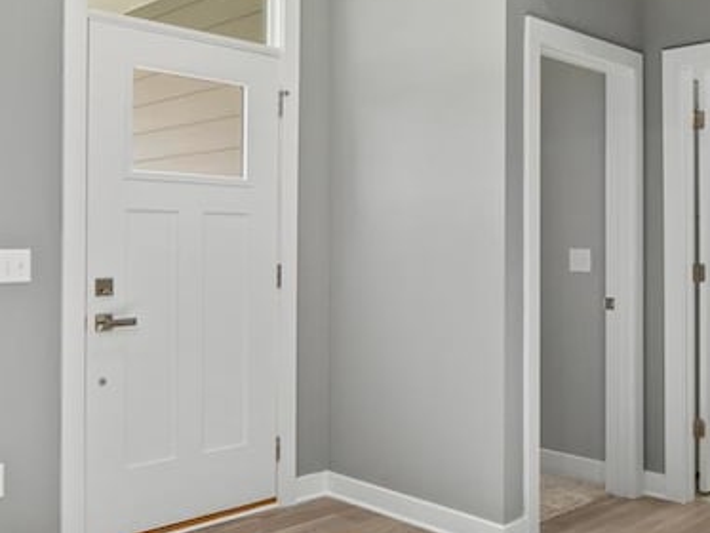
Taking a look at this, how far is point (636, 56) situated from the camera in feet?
13.1

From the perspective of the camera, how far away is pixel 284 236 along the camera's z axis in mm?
3879

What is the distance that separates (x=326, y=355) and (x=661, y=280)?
165 cm

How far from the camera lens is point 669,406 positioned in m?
3.97

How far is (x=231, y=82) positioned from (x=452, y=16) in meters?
0.99

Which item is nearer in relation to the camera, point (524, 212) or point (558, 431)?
point (524, 212)

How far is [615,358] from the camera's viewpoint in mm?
4049

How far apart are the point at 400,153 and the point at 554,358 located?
1.51m

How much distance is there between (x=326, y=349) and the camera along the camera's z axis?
4.09 m

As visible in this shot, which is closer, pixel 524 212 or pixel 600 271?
pixel 524 212

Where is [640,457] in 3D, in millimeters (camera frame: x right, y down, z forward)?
(1377, 921, 4027)

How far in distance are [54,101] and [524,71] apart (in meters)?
1.83

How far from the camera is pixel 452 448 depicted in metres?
3.54

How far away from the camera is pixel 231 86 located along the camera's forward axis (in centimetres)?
368

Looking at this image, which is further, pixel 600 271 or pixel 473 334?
pixel 600 271

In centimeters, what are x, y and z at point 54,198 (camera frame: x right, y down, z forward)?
(-111, -25, 316)

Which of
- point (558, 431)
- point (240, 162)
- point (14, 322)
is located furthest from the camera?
point (558, 431)

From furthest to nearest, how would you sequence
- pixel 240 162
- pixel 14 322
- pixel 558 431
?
1. pixel 558 431
2. pixel 240 162
3. pixel 14 322

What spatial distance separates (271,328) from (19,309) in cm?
113

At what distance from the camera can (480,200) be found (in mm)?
3405

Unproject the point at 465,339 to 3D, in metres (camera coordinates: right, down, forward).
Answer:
(0.46, 0.30, 3.49)

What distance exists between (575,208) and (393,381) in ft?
4.47

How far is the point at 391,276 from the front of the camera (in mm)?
3791
